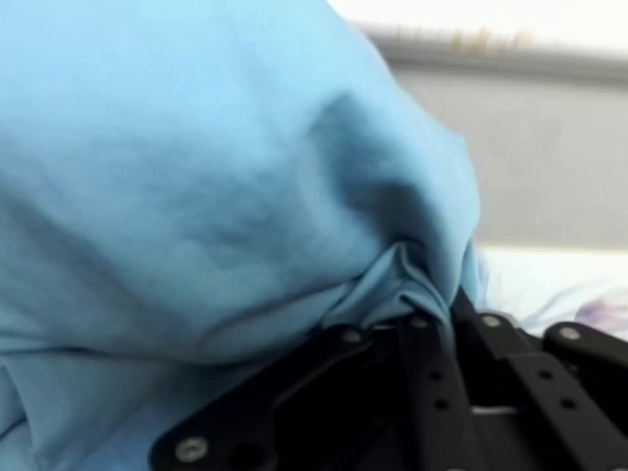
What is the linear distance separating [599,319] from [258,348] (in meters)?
0.27

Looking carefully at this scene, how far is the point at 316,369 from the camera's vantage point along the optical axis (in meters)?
0.11

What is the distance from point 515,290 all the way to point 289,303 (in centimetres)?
20.0

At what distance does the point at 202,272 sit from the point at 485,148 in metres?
0.15

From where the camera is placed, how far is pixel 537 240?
10.17 inches

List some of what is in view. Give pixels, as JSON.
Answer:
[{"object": "blue cloth", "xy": [184, 183]}]

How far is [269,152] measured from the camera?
4.60 inches

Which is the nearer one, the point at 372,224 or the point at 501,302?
the point at 372,224

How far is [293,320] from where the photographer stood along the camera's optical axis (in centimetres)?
13.2

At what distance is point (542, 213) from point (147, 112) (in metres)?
0.21

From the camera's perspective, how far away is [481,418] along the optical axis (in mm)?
90

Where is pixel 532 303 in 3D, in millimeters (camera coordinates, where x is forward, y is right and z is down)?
(293, 137, 43)

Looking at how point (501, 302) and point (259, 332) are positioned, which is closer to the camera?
point (259, 332)

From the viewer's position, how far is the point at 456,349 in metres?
0.13

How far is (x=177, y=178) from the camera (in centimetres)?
11.6

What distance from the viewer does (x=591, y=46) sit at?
0.19 m

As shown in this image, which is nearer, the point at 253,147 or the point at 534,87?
the point at 253,147

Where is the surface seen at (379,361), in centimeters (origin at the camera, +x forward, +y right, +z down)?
(12.0, 1.7, 3.2)
